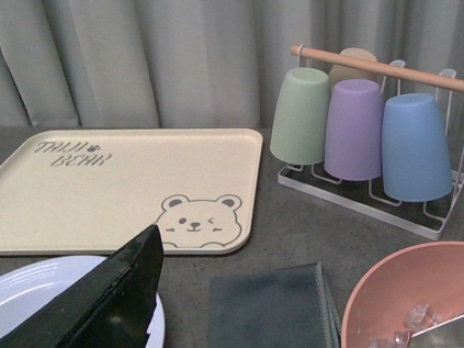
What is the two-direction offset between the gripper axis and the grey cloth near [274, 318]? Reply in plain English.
The alignment correction needed for the grey cloth near [274, 318] in the end effector's frame is 3 cm to the left and 29 cm down.

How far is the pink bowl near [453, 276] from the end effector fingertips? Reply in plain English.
Distance from the claw tips to the pink bowl near [453, 276] is estimated at 32 cm.

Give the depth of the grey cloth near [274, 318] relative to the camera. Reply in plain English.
Along the camera's viewing axis, the grey cloth near [274, 318] is 42 cm out.

